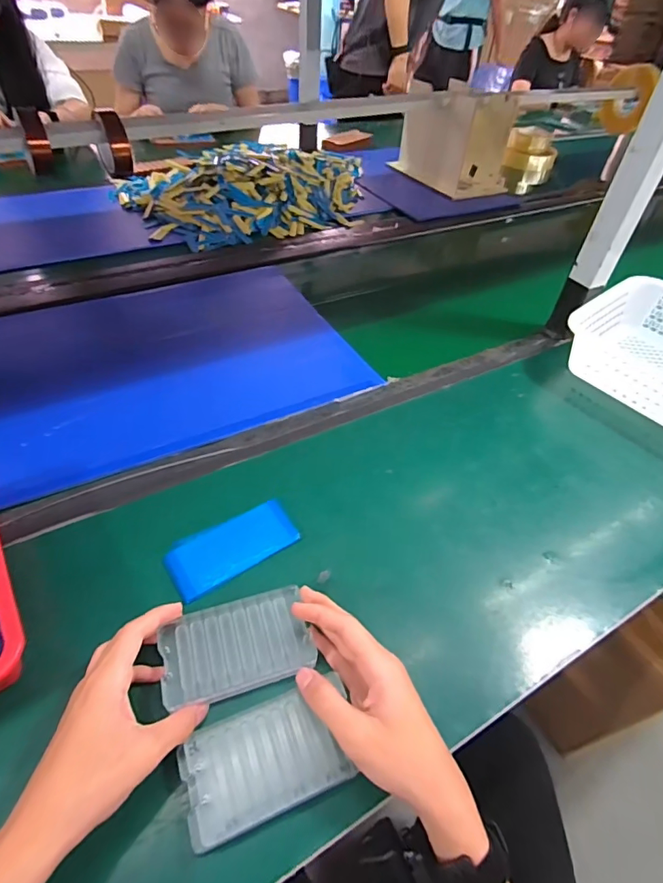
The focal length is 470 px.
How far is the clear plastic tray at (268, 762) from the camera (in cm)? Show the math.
Edge pixels: (190, 843), (351, 762)
Real span ≈ 13.1 cm
Span in pixels = √((351 - 190)² + (843 - 762)²) = 180 px
Depth = focal length · real span / span in pixels = 470 · 13.1 / 180 = 34.2 cm
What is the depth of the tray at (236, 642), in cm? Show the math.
Edge pixels: (160, 686), (315, 644)
Real span ≈ 13.3 cm
Span in pixels = √((315 - 160)² + (686 - 644)²) = 161 px
Depth = focal length · real span / span in pixels = 470 · 13.3 / 161 = 38.8 cm
